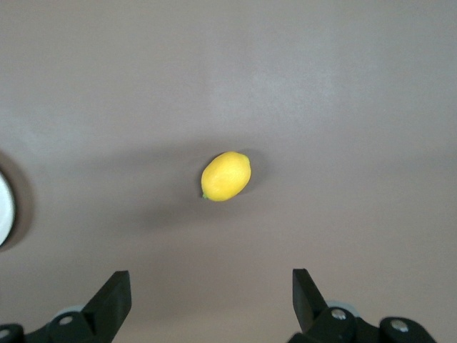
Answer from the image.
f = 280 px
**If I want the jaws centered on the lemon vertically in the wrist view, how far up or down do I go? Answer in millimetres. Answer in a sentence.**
Go 30 millimeters up.

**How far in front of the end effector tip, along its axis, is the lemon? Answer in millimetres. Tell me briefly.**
Around 226 millimeters to go.

